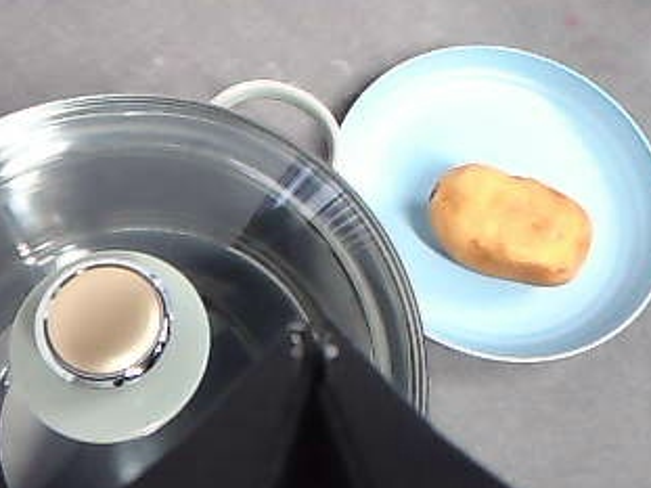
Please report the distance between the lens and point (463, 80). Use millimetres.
598 mm
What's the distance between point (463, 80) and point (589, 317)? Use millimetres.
166 mm
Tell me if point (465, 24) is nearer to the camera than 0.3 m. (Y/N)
N
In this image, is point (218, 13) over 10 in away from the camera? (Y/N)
Y
